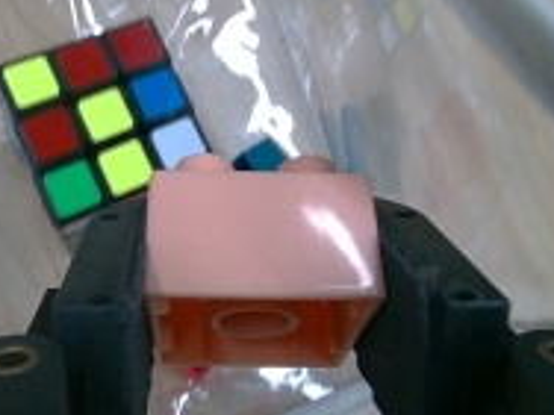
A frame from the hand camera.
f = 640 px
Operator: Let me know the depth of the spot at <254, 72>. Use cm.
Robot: 28.4 cm.
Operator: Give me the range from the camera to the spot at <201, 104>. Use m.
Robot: 0.273 m.
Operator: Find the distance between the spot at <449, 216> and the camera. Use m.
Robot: 0.298 m.
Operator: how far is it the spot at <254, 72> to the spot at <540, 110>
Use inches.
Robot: 5.6 in.
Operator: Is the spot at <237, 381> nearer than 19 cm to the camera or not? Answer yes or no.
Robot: No.
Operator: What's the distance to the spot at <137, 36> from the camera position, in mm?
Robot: 210 mm.
